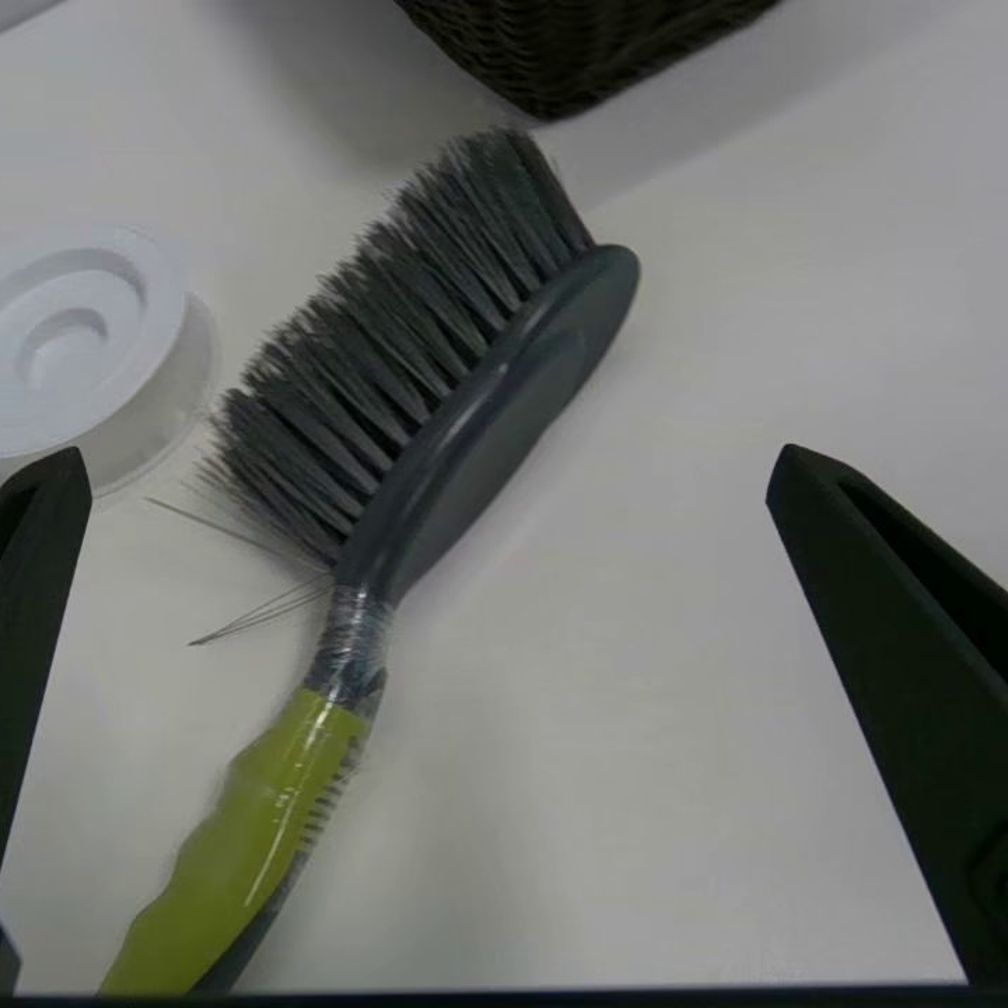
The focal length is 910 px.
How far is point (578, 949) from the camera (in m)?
0.208
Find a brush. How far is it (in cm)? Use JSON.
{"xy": [399, 394], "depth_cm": 24.8}
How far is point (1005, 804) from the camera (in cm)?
7.7
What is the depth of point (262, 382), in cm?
26.2
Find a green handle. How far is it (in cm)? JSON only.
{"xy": [200, 926], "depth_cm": 20.7}
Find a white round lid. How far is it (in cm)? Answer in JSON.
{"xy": [52, 333], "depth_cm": 33.5}
